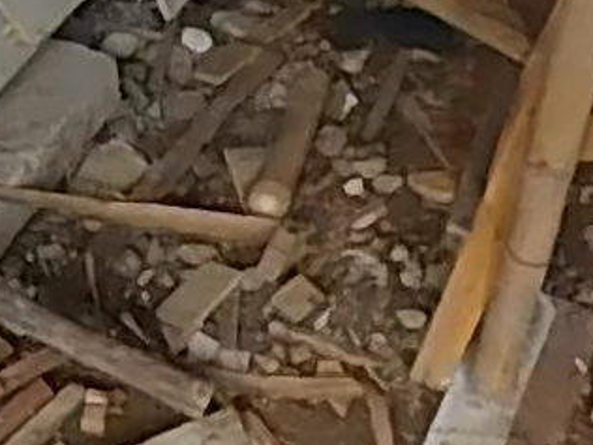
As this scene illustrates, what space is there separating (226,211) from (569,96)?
70.5cm

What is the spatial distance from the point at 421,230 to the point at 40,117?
0.647m

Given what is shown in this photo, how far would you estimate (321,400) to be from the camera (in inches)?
64.37

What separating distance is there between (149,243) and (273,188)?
218mm

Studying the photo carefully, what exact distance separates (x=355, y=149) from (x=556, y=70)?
685mm

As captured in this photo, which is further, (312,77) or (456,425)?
(312,77)

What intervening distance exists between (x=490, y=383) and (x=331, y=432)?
23.3 centimetres

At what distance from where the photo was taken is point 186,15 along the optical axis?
2.305 meters

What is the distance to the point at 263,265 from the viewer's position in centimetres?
179.2

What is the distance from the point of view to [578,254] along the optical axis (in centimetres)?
201.0

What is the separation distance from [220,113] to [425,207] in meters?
0.431

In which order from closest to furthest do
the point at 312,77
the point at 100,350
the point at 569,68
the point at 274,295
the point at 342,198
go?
1. the point at 569,68
2. the point at 100,350
3. the point at 274,295
4. the point at 342,198
5. the point at 312,77

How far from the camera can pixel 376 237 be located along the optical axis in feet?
6.176

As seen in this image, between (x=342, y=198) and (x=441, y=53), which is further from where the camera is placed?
(x=441, y=53)

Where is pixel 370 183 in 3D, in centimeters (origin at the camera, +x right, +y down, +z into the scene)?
(12.0, -6.4, 196.7)

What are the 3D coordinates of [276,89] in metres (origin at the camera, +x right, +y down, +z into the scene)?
(-0.037, -0.241, 2.170)

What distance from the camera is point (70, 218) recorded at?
184.7cm

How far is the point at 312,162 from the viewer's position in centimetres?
200.9

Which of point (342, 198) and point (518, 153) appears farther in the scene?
point (342, 198)

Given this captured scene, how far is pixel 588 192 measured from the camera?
1.997 meters

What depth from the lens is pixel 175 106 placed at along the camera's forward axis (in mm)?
2138

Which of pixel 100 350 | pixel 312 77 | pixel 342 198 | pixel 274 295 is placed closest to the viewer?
pixel 100 350

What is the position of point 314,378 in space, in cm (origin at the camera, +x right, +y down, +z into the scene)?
(2.4, 21.7, 166.1)
